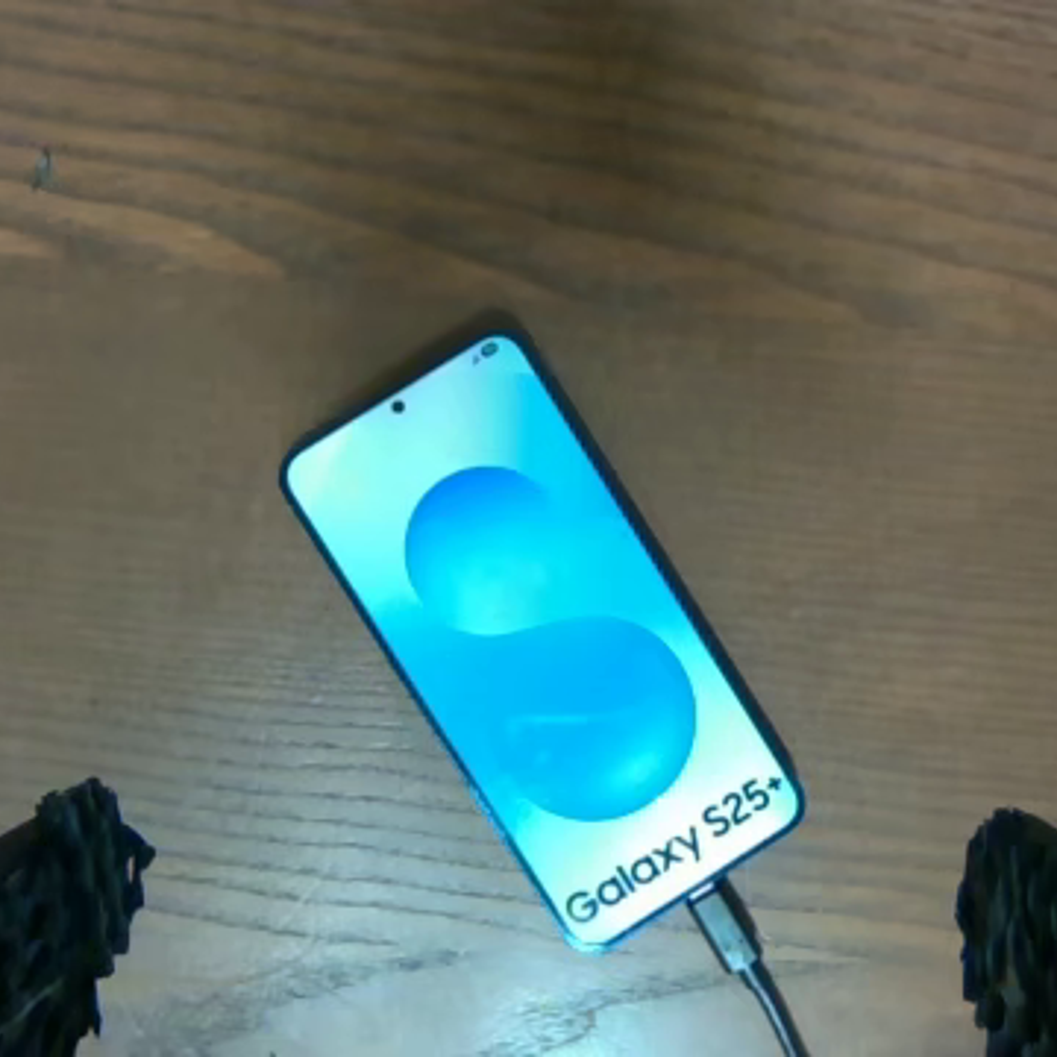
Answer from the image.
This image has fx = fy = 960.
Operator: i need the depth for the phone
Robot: Roughly 9.9 inches
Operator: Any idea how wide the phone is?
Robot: Roughly 2.9 inches
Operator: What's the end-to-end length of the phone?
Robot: Roughly 6.2 inches
